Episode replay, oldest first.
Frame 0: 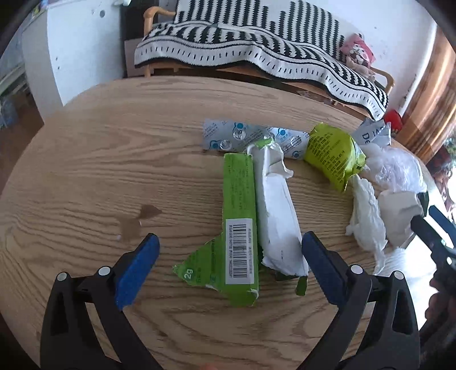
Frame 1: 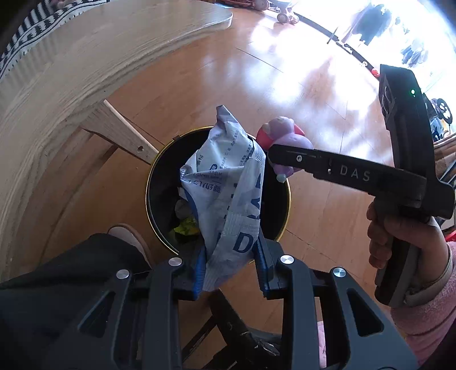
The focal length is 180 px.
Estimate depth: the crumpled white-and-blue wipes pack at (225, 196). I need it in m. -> around 0.091 m
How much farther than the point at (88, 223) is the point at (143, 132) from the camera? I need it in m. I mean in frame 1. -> around 0.138 m
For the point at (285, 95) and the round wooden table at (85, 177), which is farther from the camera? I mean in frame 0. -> the point at (285, 95)
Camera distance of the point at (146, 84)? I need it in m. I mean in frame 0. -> around 0.257 m
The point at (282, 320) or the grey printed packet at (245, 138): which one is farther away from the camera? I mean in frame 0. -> the grey printed packet at (245, 138)
